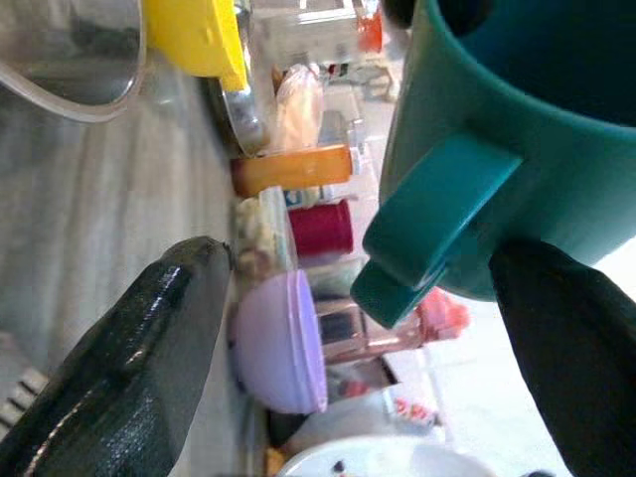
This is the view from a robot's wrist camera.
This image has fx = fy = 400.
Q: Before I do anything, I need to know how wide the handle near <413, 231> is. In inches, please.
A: 0.6 in
